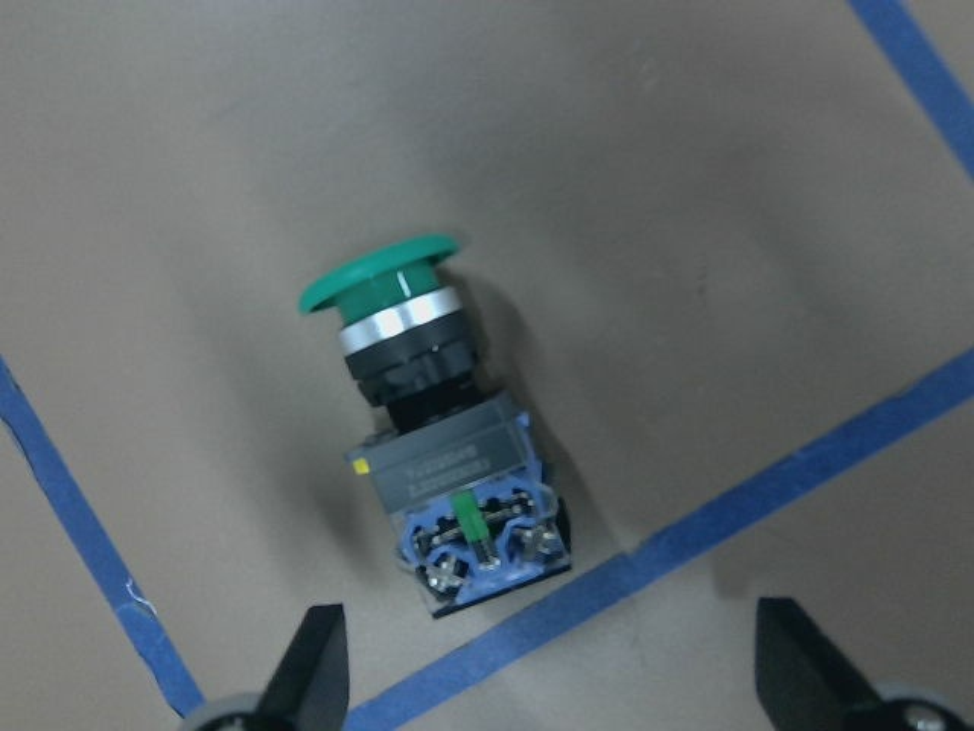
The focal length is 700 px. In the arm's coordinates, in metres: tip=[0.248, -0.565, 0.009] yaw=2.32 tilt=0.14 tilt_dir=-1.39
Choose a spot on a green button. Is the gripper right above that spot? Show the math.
Green button: pixel (434, 459)
Spot straight below the gripper: (548, 593)
Gap right in the picture ≈ -0.025 m
Gap up in the picture ≈ 0.037 m
Picture right, in the arm's axes = (cos(yaw), sin(yaw)) = (cos(2.32), sin(2.32)) = (-0.681, 0.732)
Picture up, in the arm's axes = (-sin(yaw), cos(yaw)) = (-0.732, -0.681)
Move = gap right * picture right + gap up * picture up = -0.025 * (-0.681, 0.732) + 0.037 * (-0.732, -0.681) = (-0.010, -0.043) m
Goal = tip + move = (0.248, -0.565) + (-0.010, -0.043) = (0.238, -0.608) m
Distance to move = sqrt((-0.010)^2 + (-0.043)^2) = 0.044 m
Lined up (within 0.02 m)? 0.044 >= 0.02, so no
